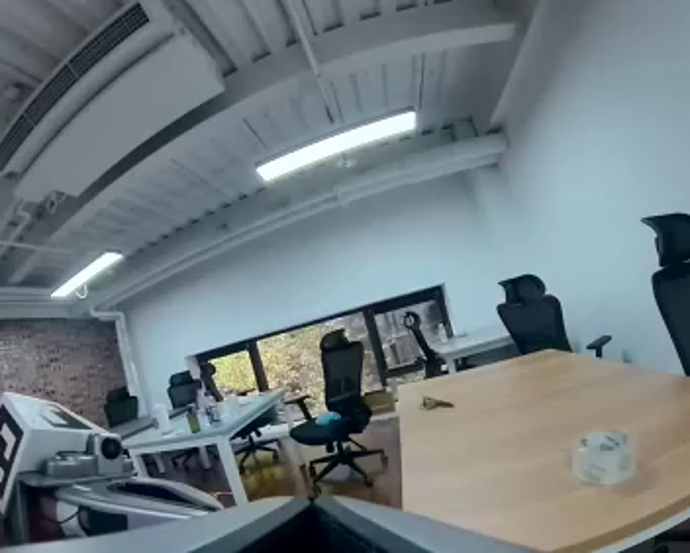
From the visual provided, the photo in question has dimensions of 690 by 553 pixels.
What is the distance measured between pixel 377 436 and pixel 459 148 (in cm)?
268.2

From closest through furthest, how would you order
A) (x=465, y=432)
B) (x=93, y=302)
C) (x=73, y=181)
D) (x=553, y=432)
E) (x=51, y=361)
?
(x=553, y=432)
(x=465, y=432)
(x=73, y=181)
(x=51, y=361)
(x=93, y=302)

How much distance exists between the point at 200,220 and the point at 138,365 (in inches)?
89.81

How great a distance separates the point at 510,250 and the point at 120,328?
4814 millimetres

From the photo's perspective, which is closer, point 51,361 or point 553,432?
point 553,432

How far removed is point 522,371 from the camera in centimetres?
106.0

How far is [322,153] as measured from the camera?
82.53 inches

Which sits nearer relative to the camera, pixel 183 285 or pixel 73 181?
pixel 73 181

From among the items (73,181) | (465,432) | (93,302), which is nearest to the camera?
(465,432)

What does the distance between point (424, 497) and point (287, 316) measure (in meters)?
3.087

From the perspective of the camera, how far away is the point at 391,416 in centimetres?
286.5

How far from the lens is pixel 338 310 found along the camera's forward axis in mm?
3335

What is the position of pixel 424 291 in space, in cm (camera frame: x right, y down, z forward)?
(88.6, 14.7, 332.7)

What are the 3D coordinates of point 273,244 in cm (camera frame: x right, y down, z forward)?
(-82.9, -39.6, 349.8)

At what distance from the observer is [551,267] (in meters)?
2.314

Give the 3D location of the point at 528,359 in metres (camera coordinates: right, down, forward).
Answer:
(0.836, 0.336, 1.213)

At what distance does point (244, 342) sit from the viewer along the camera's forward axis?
349.1 centimetres

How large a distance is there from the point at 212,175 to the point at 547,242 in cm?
300.5

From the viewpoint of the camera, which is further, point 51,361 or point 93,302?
point 93,302

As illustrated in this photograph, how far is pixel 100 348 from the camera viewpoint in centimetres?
317.1

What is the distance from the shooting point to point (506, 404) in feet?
2.494

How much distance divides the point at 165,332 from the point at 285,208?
7.794ft

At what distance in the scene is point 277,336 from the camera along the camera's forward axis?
3.510 m
